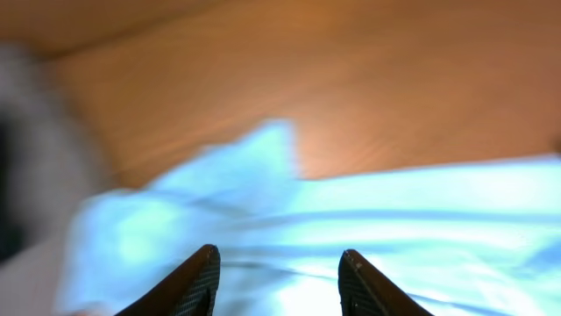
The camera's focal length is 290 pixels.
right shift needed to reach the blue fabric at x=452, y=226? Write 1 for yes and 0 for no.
1
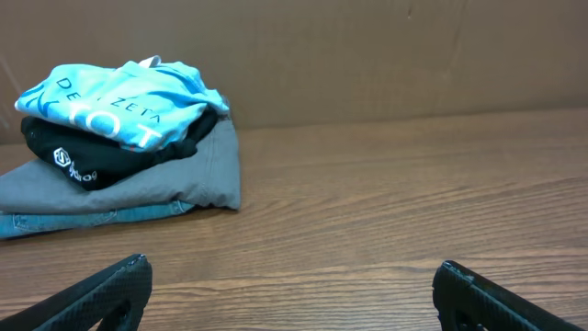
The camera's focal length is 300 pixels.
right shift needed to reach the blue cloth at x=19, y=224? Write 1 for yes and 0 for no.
0
